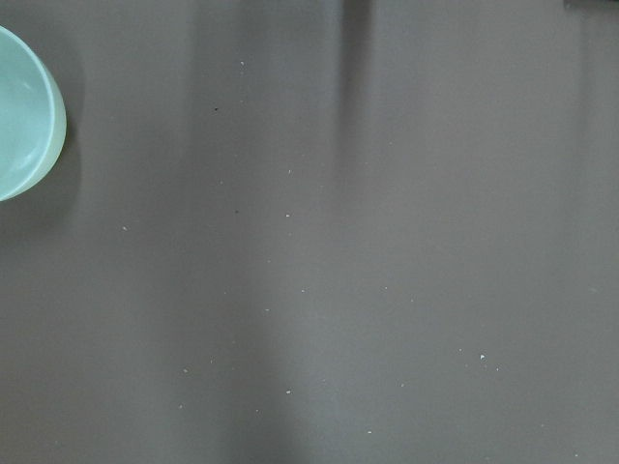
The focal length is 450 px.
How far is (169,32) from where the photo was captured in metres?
0.365

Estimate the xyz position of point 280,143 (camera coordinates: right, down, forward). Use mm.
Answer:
(-25, -72, 369)

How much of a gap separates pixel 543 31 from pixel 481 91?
0.233 ft

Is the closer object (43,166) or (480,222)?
(43,166)

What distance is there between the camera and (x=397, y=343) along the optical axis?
37.7cm

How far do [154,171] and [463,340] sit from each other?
0.295 m

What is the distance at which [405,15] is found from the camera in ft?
1.202

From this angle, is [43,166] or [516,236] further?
[516,236]

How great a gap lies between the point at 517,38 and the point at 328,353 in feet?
1.002

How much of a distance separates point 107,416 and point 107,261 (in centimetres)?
13.1

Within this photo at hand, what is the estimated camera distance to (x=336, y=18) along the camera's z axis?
36.6cm

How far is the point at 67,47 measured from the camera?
0.365m

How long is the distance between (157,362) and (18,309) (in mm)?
123

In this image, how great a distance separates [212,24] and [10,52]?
0.153 metres

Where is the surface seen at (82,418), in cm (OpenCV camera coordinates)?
(-19.2, 15.8, 37.6)

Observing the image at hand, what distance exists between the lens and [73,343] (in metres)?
0.373

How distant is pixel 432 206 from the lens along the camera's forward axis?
14.67 inches

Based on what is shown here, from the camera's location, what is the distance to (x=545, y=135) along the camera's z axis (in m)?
0.371

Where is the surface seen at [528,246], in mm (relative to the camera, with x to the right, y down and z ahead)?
(183, 13, 375)

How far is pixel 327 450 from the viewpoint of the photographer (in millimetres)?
380
